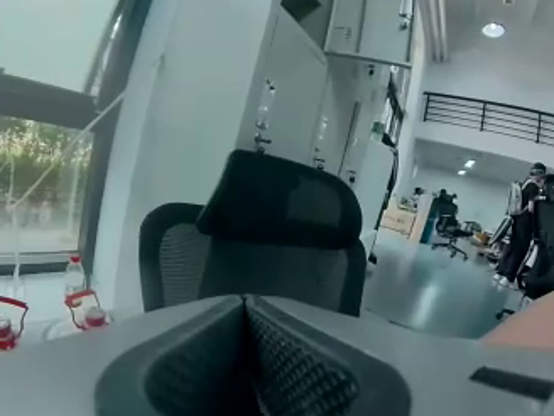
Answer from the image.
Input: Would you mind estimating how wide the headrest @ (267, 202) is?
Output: roughly 174 millimetres
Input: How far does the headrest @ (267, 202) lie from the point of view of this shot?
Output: roughly 487 millimetres
